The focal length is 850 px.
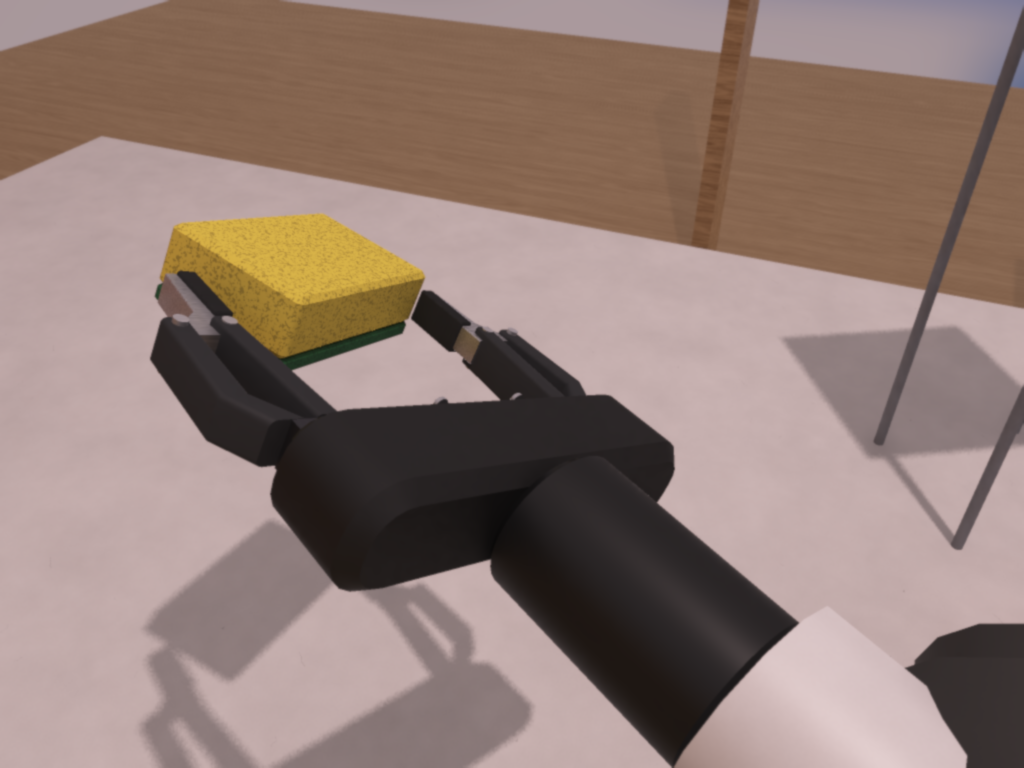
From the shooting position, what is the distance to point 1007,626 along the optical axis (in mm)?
336

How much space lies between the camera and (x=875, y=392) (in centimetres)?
68.6

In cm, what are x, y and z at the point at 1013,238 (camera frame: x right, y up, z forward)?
(162.3, 47.1, 276.3)

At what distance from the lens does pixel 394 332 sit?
1.136ft

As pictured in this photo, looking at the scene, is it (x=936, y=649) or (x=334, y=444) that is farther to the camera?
(x=936, y=649)

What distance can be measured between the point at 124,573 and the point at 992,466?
1.731 feet

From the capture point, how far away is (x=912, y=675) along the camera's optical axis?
0.187 meters

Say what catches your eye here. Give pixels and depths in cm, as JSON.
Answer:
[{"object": "sponge", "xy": [299, 282], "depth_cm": 28.1}]

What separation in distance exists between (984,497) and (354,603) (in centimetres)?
38.7

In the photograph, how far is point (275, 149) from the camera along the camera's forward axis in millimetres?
3287

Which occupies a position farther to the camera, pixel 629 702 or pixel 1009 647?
pixel 1009 647

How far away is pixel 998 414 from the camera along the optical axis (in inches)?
26.20

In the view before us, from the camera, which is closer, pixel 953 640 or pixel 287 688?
pixel 953 640

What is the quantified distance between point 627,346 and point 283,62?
401.7 cm

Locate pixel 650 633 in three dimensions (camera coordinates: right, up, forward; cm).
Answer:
(3.2, -5.8, 19.8)

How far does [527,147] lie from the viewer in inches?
131.76

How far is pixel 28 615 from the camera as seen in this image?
0.496m

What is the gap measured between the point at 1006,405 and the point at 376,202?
65.6 centimetres
